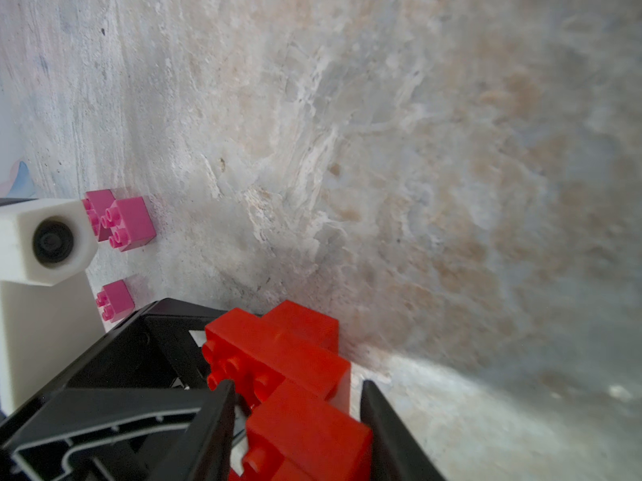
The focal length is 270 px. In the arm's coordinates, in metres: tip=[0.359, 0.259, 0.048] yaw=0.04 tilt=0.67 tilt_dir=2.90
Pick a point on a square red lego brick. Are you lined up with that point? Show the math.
Square red lego brick: pixel (309, 441)
Where the gripper would land if lowered vertically: (350, 343)
Error right in the image: about 0.015 m (measured parallel to the ground, though from here the point appears left of the landing spot)
Error up in the image: about 0.010 m (measured parallel to the ground, though from here the point appears below the landing spot)
Image right, in the arm's axes = (cos(yaw), sin(yaw)) = (cos(0.04), sin(0.04)) = (0.999, 0.040)
Image up, in the arm's axes = (-sin(yaw), cos(yaw)) = (-0.040, 0.999)
Move = error right * image right + error up * image up = 0.015 * (0.999, 0.040) + 0.010 * (-0.040, 0.999) = (0.015, 0.011) m
Goal = tip + move = (0.359, 0.259) + (0.015, 0.011) = (0.374, 0.270) m
Length of the move = sqrt(0.015^2 + 0.011^2) = 0.019 m
Lined up (within 0.02 m)? 0.019 < 0.02, so yes
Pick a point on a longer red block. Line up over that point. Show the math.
Longer red block: pixel (255, 354)
Where the gripper would land if lowered vertically: (350, 343)
Error right in the image: about -0.017 m
Error up in the image: about 0.013 m (measured parallel to the ground, though from here the point appears below the landing spot)
Image right, in the arm's axes = (cos(yaw), sin(yaw)) = (cos(0.04), sin(0.04)) = (0.999, 0.040)
Image up, in the arm's axes = (-sin(yaw), cos(yaw)) = (-0.040, 0.999)
Move = error right * image right + error up * image up = -0.017 * (0.999, 0.040) + 0.013 * (-0.040, 0.999) = (-0.018, 0.012) m
Goal = tip + move = (0.359, 0.259) + (-0.018, 0.012) = (0.341, 0.271) m
Length of the move = sqrt((-0.018)^2 + 0.012^2) = 0.022 m
Lined up before the move (within 0.02 m)? 0.022 >= 0.02, so no
